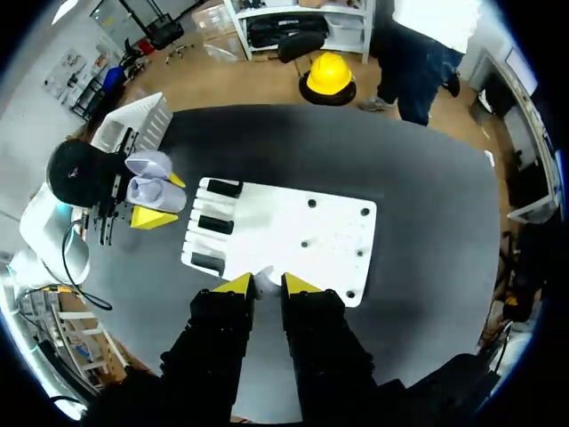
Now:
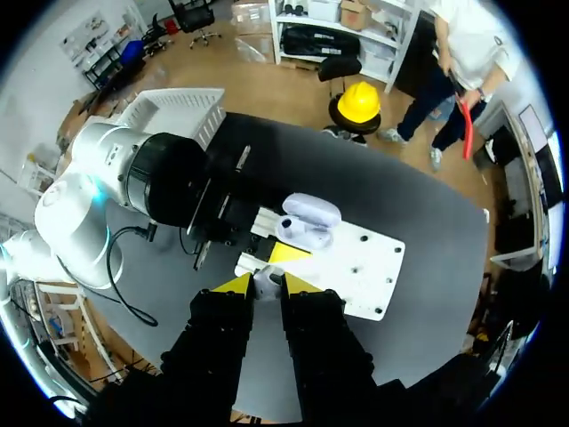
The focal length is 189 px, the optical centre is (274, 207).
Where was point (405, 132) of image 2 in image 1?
[387, 95]
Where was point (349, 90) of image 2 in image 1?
[314, 64]
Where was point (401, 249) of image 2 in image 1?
[369, 210]
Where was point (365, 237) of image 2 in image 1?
[313, 202]
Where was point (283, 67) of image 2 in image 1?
[256, 61]
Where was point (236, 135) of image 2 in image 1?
[181, 130]
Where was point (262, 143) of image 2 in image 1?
[202, 130]
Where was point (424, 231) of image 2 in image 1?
[404, 184]
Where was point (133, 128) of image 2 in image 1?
[106, 148]
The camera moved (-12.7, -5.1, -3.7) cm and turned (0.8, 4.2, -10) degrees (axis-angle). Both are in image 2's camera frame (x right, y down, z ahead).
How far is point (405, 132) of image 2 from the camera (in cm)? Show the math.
Same point in image 1: (387, 95)
Lens distortion: too large to triangulate
Depth by eye ≈ 107.1 cm
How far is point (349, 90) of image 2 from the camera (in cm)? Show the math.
Same point in image 1: (314, 64)
Lens distortion: too large to triangulate
Depth by eye ≈ 80.7 cm
